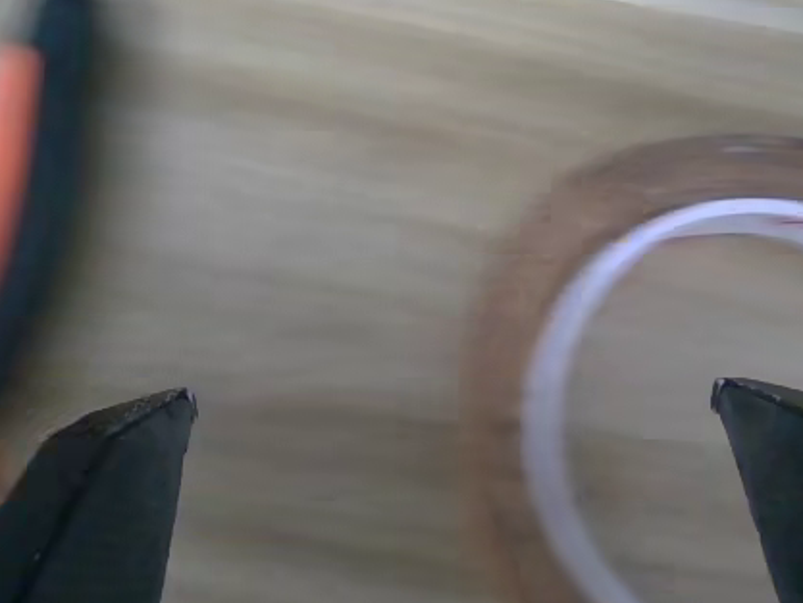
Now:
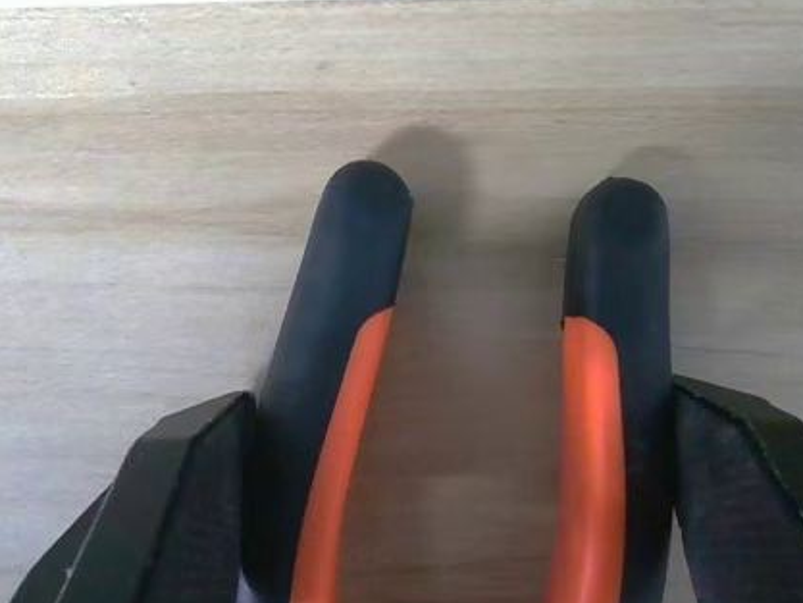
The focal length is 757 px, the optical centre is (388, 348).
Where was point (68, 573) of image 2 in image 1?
on the gripper
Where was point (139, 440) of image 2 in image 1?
on the gripper
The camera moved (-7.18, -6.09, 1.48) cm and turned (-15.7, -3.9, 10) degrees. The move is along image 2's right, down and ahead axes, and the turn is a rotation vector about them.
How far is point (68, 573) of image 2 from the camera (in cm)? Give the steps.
Match in image 1: it moves with the camera, so can't triangulate
Depth by eye ≈ 6.5 cm
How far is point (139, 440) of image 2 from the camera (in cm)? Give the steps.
Match in image 1: it moves with the camera, so can't triangulate
Depth by eye ≈ 7.9 cm
